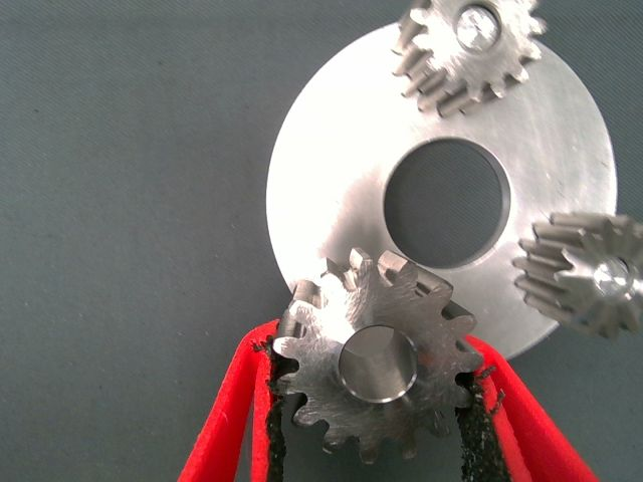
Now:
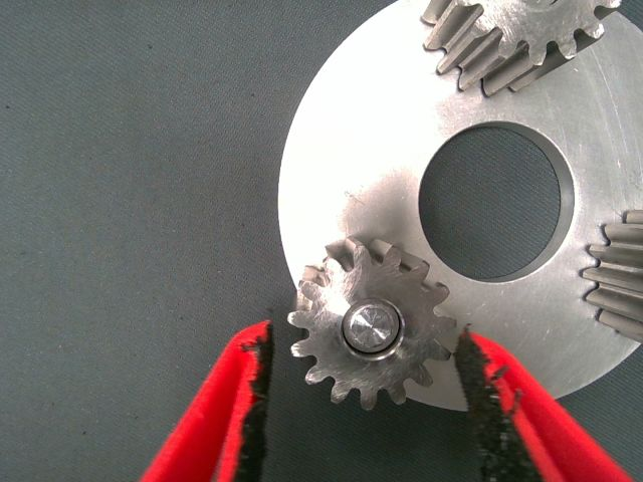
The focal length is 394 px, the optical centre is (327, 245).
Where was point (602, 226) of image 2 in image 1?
[532, 226]
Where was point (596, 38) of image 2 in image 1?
[519, 80]
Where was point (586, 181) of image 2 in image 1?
[521, 189]
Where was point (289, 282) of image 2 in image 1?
[276, 266]
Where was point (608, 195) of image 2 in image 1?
[538, 201]
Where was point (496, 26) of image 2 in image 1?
[443, 67]
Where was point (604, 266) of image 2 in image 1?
[533, 259]
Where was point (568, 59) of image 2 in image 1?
[498, 96]
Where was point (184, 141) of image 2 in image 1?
[188, 144]
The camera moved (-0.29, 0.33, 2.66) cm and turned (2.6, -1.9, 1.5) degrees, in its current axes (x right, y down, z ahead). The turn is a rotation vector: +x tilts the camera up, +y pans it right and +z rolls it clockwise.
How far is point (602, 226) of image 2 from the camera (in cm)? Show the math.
Same point in image 1: (532, 226)
Lens distortion: small
Corrected for the turn = (532, 226) rotated by (-2.6, 1.9, -1.5) degrees = (548, 238)
Disparity in x = 548 - 602 = -54 px
Pixels from centre = 548 - 327 = 221 px
Depth = (focal length · move right - pixels from centre · move ahead) / disparity = (394 · (-0.29) - 221 · 2.66) / (-54) = (-114.26 - 587.86) / (-54) = -702.12 / (-54) = 13.0 cm
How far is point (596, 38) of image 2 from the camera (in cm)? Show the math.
Same point in image 1: (519, 80)
Lens distortion: small
Corrected for the turn = (519, 80) rotated by (-2.6, 1.9, -1.5) degrees = (528, 93)
Disparity in x = 528 - 596 = -68 px
Pixels from centre = 528 - 327 = 201 px
Depth = (focal length · move right - pixels from centre · move ahead) / disparity = (394 · (-0.29) - 201 · 2.66) / (-68) = (-114.26 - 534.66) / (-68) = -648.92 / (-68) = 9.5 cm
